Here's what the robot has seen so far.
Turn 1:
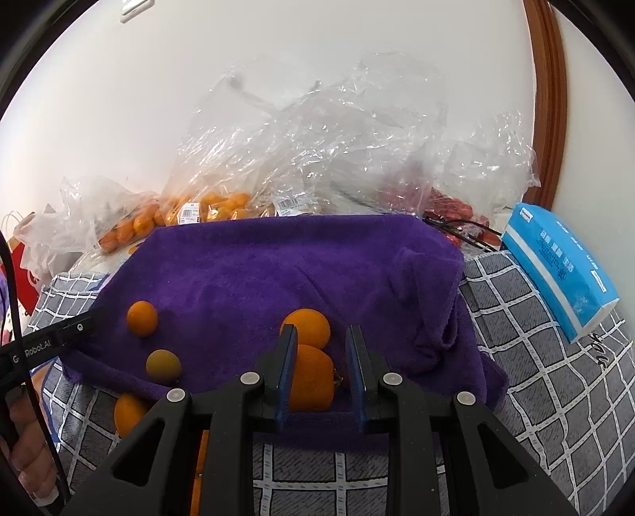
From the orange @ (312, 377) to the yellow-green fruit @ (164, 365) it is 10.8 cm.
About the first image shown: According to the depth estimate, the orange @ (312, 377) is 11.5 cm from the camera.
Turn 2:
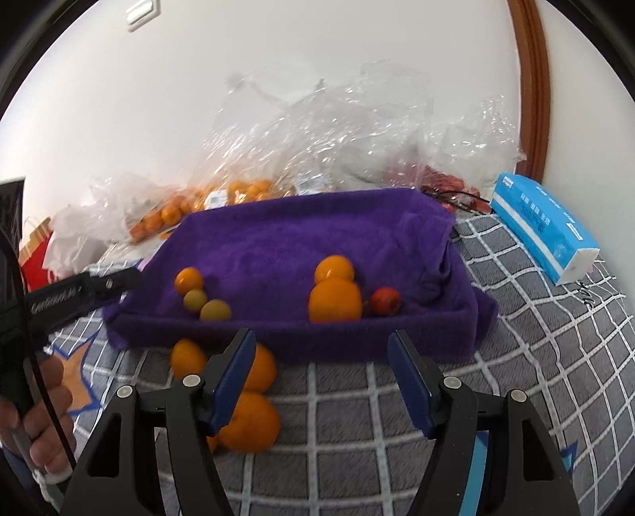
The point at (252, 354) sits 10.5 cm from the camera.
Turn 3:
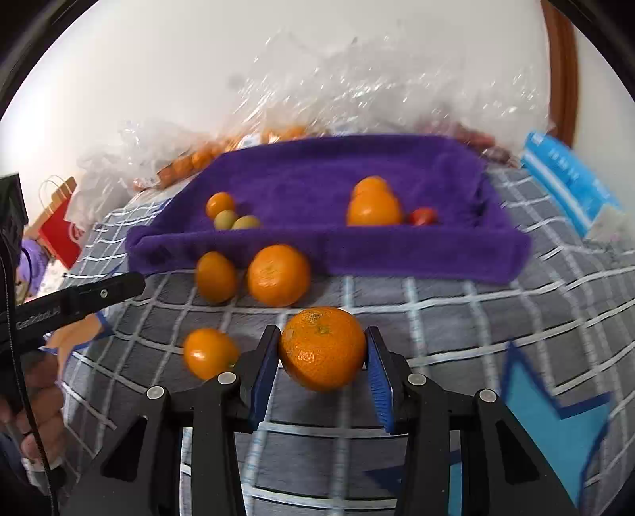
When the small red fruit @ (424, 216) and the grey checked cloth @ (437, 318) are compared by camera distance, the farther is the small red fruit.
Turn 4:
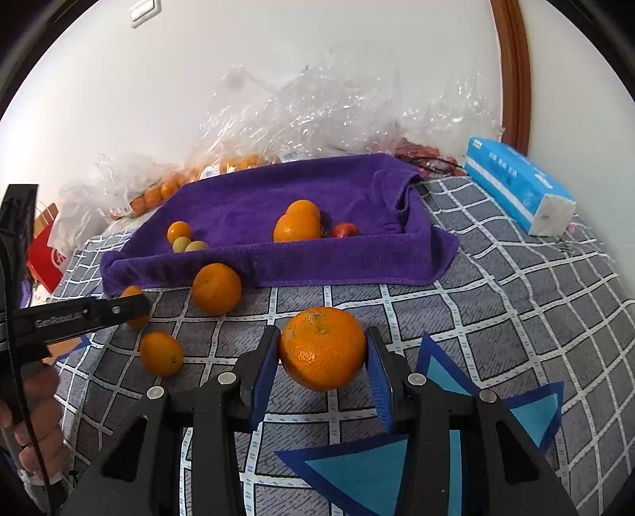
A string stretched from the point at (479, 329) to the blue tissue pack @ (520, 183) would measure 18.2 cm.
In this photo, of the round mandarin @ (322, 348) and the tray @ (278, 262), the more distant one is the tray.
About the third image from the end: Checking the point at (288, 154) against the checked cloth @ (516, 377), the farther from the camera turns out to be the point at (288, 154).
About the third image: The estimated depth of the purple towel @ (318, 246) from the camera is 16.1 cm.
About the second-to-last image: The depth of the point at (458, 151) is 22.5 cm.
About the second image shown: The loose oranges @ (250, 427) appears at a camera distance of 11.6 cm.
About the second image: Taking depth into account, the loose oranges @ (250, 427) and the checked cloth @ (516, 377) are 18.3 cm apart.
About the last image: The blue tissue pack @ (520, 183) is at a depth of 18.6 cm.
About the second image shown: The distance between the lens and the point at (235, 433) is 11.2 cm.
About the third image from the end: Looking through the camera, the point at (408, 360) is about 8.7 cm away.
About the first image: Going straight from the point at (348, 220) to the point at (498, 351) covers 19.4 cm.
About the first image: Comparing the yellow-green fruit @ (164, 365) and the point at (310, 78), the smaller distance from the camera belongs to the yellow-green fruit @ (164, 365).
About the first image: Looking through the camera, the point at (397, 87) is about 15.2 cm away.
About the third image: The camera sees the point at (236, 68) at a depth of 33.6 cm.
